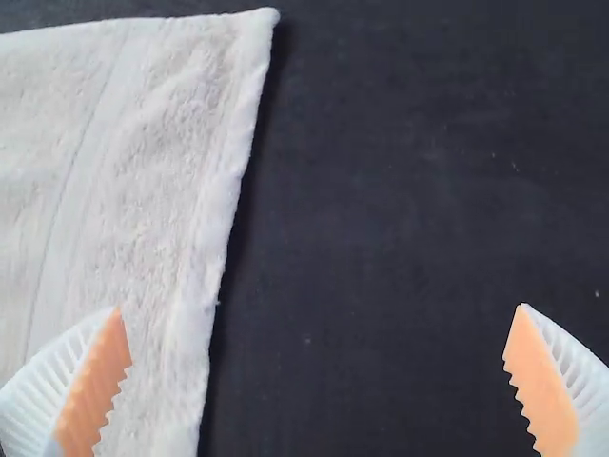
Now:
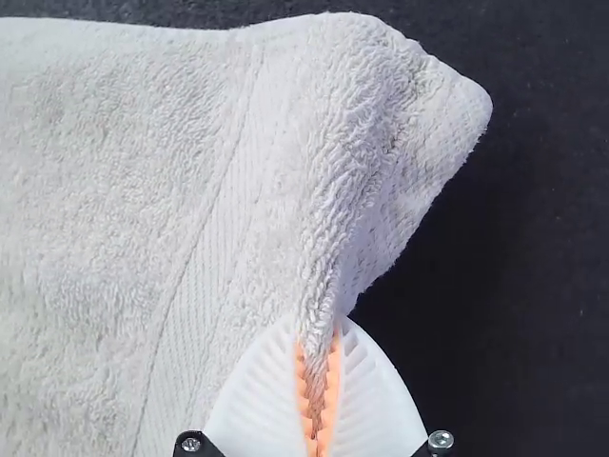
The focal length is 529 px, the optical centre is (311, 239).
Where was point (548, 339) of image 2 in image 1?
[316, 155]
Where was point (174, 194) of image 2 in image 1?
[64, 120]
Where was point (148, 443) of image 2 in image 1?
[50, 280]
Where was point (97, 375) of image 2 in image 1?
[18, 243]
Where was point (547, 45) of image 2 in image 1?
out of view
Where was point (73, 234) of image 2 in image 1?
[3, 161]
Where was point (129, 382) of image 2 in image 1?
[38, 240]
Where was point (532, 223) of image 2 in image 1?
[295, 86]
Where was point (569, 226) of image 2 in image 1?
[325, 82]
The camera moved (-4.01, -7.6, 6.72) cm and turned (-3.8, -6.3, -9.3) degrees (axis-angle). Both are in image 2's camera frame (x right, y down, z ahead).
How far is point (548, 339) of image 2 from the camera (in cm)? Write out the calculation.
Match in image 1: (316, 155)
Lens distortion: too large to triangulate
Estimated depth ≈ 14.2 cm
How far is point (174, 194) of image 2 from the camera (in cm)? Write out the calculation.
Match in image 1: (64, 120)
Lens distortion: too large to triangulate
Estimated depth ≈ 16.5 cm
